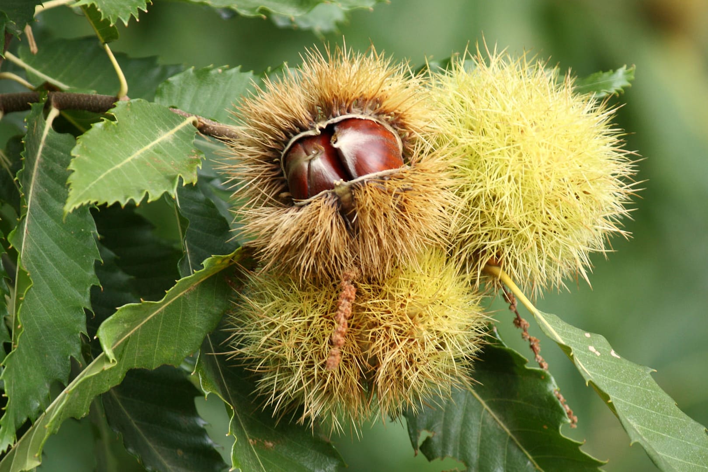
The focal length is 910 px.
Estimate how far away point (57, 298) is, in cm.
29.3
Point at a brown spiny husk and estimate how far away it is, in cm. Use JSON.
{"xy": [376, 198], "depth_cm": 27.1}
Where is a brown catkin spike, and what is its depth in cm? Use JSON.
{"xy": [341, 320], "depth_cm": 26.2}
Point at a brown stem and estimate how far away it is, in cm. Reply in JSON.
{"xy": [535, 349], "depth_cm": 31.1}
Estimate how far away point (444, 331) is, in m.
0.282
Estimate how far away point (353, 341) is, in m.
0.275
